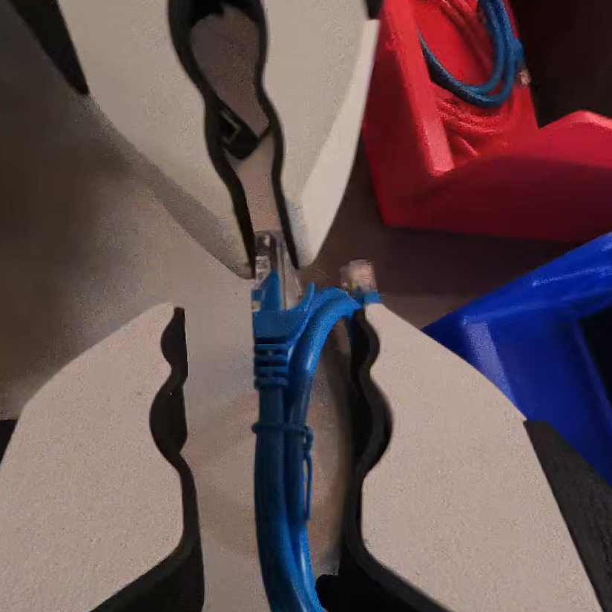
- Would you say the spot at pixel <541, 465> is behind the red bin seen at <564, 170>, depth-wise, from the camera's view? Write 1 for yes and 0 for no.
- 0
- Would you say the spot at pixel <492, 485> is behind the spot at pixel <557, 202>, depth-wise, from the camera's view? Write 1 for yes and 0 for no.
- 0
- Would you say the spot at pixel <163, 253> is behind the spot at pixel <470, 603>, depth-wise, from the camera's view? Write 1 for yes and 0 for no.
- 1
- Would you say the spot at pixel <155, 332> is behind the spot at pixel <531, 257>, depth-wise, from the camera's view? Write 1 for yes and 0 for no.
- 0
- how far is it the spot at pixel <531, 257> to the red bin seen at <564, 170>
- ~110 millimeters.
